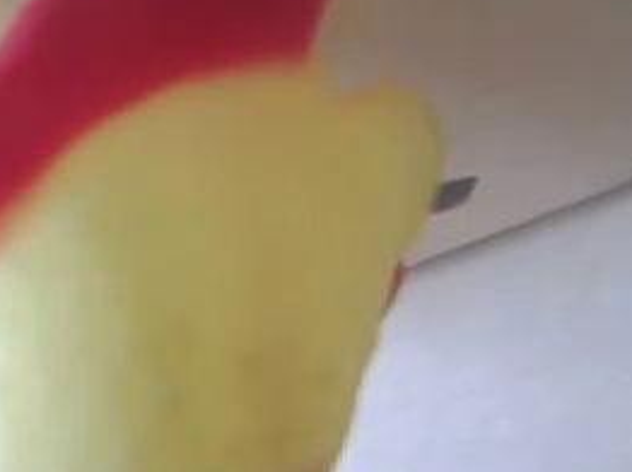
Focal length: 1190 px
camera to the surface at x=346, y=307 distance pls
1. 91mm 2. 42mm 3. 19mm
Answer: 1.
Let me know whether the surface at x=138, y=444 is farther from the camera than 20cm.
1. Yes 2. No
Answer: 2.
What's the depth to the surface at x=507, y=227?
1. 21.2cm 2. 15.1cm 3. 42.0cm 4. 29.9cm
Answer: 1.
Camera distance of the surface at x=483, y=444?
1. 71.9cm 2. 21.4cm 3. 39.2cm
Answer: 2.
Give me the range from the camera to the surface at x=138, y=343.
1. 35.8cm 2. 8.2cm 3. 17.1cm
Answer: 2.
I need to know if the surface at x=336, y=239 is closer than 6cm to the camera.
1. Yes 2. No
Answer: 2.
